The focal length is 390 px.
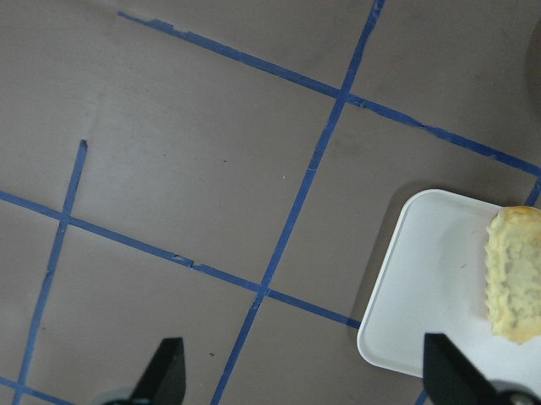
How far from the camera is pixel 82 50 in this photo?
0.411m

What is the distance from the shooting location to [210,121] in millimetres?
422

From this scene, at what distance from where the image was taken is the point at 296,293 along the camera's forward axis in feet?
1.514

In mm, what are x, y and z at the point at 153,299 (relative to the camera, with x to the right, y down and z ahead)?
(-147, 121, 470)

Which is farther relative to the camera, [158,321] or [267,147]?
[158,321]

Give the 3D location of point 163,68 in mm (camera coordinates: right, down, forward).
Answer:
(-118, -139, 412)

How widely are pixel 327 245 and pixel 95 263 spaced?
27.4cm

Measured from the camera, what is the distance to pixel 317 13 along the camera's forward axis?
39.6 centimetres

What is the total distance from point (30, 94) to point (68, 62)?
58 millimetres

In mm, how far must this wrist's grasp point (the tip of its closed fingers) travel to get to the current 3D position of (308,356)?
346

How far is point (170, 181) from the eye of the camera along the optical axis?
438mm

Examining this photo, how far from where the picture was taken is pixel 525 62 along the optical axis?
39.8cm

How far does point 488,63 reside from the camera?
400mm

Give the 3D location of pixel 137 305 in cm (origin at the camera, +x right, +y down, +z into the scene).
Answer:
(-16.7, 12.9, 47.3)

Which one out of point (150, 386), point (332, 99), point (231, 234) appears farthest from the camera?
point (231, 234)

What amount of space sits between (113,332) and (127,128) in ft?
0.822

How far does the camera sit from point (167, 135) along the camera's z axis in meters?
0.427

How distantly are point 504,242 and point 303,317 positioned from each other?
0.768 feet

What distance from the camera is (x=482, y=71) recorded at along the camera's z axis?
0.402 m

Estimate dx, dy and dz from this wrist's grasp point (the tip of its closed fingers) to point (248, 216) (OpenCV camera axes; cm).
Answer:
(-4.1, -4.1, 28.4)

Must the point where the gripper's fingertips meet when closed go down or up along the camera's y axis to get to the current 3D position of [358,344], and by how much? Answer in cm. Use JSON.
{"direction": "down", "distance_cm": 11.2}

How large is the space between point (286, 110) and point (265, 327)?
257 mm

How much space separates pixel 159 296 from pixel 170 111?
218 mm

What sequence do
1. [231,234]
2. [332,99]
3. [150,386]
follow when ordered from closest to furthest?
[150,386]
[332,99]
[231,234]

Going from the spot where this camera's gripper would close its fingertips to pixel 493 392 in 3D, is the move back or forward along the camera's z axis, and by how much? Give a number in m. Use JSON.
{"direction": "back", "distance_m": 0.049}

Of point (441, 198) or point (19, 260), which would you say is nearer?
point (441, 198)
